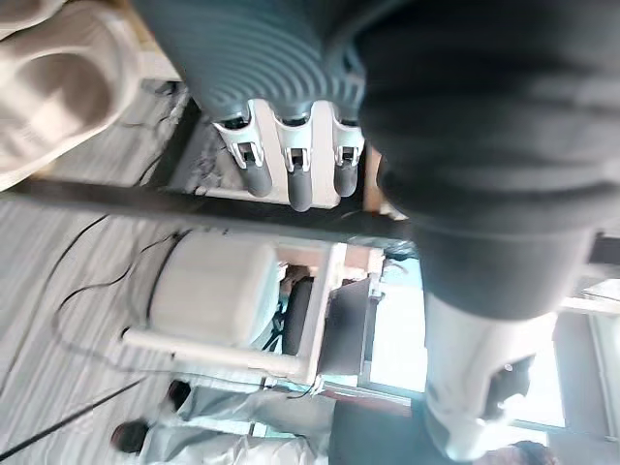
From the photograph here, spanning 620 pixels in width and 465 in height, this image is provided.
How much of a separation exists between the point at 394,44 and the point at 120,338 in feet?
3.731

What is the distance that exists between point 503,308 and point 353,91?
0.063m

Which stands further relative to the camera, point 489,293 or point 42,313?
point 42,313

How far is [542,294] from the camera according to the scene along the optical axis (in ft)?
0.184

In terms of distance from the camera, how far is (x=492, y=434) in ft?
0.351

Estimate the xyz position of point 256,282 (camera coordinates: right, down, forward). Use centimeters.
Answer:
(-22.2, 14.8, 102.3)

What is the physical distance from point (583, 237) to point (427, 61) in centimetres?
3.9

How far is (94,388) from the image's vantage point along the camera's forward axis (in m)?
0.844

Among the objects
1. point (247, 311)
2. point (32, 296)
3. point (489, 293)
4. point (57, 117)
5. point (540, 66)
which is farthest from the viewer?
point (247, 311)

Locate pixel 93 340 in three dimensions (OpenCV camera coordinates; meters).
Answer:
(-0.644, 0.286, 0.825)

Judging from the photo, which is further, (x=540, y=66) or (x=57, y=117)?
(x=57, y=117)

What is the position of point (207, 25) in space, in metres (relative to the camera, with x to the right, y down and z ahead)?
(-0.023, -0.045, 0.060)

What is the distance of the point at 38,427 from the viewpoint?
0.692m

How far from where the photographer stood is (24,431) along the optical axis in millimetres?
660

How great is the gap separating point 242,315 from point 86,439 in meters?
0.554

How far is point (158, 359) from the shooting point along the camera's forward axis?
1.124m

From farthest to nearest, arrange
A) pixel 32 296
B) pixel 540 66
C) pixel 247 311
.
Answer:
1. pixel 247 311
2. pixel 32 296
3. pixel 540 66

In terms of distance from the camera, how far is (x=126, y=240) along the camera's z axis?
0.899 m

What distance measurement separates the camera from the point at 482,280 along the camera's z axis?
0.059m

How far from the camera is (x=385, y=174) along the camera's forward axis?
62mm

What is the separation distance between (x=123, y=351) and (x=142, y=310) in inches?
5.33

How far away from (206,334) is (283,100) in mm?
965

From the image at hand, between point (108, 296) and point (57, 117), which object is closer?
point (57, 117)
